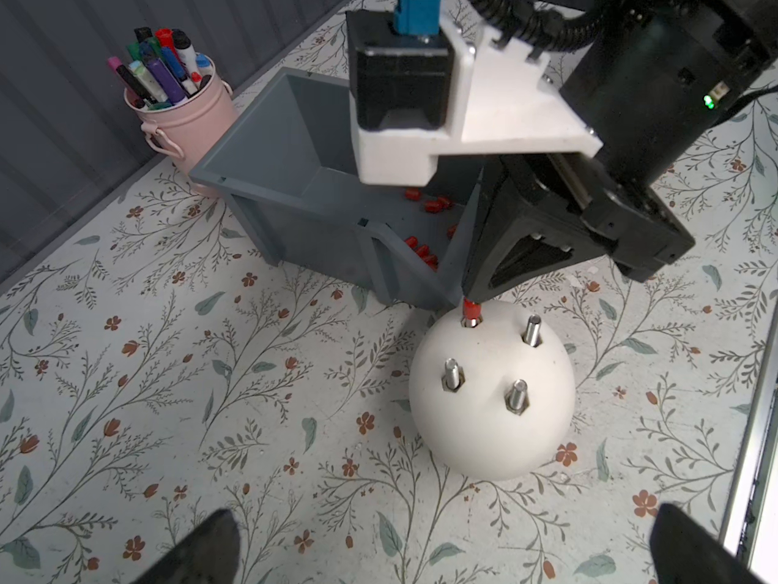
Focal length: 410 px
Question: Robot self-check: advance 5.1 cm in gripper direction; still short of the white dome at (492, 430)?
Answer: yes

Question: Along the line the hand is pointing, how far ahead of the fingertips does the protruding screws at (518, 395) lie? Reply in plain English.
Answer: About 12.3 cm.

Question: Which way to the protruding screws at (518, 395) from the tool tip, left or right? Reply in plain English.
Answer: Right!

